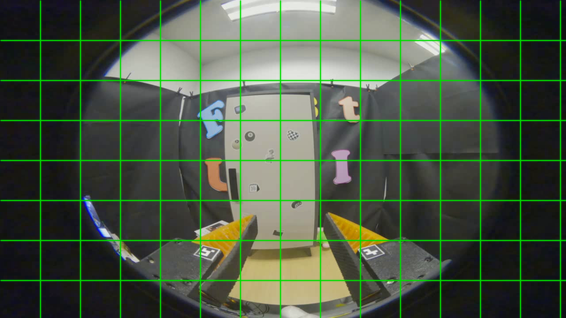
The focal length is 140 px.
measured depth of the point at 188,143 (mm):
1046
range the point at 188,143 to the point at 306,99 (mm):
1097
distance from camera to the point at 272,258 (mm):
662
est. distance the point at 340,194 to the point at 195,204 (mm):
1268
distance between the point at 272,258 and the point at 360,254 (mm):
816
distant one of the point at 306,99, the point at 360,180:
point at 360,180
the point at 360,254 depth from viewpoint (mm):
68
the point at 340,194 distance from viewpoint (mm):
1125
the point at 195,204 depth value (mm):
1054
